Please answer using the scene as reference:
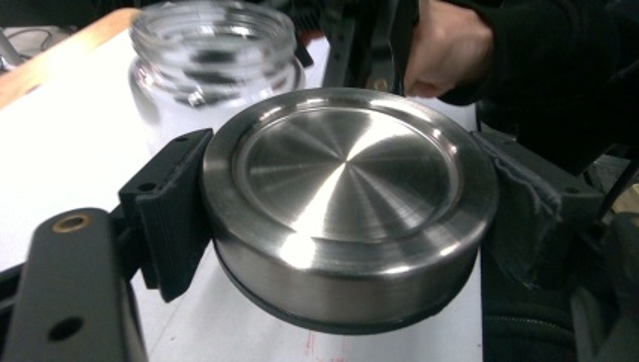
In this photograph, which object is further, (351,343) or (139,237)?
(351,343)

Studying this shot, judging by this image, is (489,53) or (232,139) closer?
(232,139)

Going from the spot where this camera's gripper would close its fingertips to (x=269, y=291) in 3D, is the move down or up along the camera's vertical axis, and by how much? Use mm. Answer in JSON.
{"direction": "down", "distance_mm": 30}

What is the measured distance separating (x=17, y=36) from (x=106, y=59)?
1.65 metres

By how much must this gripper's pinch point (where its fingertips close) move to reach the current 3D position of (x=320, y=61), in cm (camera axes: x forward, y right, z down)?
(34.5, -0.4, -16.2)

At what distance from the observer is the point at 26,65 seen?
1.433 feet

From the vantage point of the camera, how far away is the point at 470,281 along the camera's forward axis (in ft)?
0.80

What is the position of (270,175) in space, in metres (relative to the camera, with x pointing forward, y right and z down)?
(0.088, -0.013, -0.002)

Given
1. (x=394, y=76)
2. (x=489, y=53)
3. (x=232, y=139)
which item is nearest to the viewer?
(x=232, y=139)

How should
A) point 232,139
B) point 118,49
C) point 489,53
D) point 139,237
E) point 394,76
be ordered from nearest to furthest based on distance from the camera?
point 139,237, point 232,139, point 394,76, point 489,53, point 118,49

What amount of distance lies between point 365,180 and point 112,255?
59 mm

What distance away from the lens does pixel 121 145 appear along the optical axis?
0.33 m

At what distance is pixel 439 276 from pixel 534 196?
0.03 m

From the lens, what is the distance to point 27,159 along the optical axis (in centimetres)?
31.4

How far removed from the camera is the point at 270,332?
21.5cm

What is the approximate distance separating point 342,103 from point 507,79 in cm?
17.4

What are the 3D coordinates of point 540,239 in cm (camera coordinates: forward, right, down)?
(7.5, 5.1, 1.3)

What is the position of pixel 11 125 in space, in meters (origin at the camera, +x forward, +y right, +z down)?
(0.344, -0.327, -0.059)

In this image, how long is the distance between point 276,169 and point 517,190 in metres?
0.06

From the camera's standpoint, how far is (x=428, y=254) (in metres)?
0.07

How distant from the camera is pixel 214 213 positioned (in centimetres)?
7.7

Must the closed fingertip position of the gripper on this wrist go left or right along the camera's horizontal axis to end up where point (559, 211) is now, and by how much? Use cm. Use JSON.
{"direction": "right", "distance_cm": 4.8}

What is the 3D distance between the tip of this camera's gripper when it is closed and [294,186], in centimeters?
2.5

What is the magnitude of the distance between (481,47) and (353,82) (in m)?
0.10

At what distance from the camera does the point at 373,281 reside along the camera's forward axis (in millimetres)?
66

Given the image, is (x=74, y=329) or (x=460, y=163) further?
(x=460, y=163)

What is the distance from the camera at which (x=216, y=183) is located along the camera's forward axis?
0.272ft
